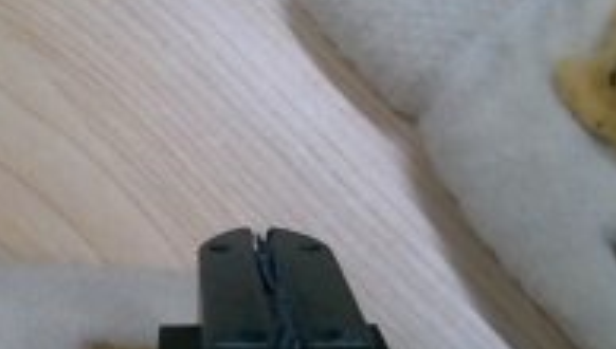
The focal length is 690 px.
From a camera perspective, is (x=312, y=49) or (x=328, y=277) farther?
(x=312, y=49)

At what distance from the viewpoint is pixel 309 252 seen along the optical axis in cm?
9.8

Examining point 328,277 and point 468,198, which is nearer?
point 328,277

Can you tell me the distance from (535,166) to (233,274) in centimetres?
9.3

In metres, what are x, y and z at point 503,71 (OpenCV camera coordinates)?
(0.044, -0.023, 0.170)

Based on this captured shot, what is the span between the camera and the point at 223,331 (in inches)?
3.09

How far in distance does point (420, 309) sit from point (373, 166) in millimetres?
37

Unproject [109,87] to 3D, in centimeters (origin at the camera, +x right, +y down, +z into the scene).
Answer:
(-5.2, -2.3, 17.6)

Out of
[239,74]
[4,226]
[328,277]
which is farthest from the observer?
[239,74]

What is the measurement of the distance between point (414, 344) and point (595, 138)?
0.197 ft

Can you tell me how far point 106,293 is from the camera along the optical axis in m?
0.14

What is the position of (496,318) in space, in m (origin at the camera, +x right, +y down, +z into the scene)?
(0.042, 0.033, 0.163)

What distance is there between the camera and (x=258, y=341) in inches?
3.10

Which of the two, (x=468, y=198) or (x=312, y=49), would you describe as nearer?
(x=468, y=198)

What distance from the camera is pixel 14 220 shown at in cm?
16.0

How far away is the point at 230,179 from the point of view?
0.17m

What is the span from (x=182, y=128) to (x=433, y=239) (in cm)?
6.7

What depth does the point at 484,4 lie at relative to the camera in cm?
17.4

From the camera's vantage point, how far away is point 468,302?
16.3 centimetres

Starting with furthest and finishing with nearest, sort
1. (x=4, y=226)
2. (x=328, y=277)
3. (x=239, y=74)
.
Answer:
(x=239, y=74), (x=4, y=226), (x=328, y=277)

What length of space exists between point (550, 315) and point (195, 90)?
0.10 meters

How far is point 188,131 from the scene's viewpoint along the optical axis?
0.568 ft

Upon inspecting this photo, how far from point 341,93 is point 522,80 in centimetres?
4.2
